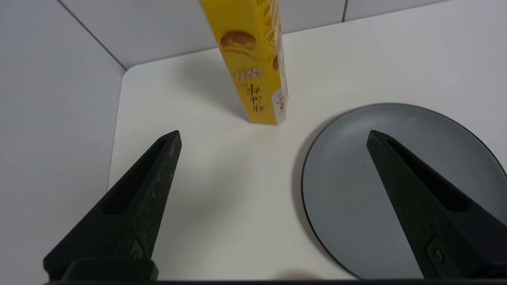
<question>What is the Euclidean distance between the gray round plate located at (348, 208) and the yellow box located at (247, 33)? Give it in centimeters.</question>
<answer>23.0</answer>
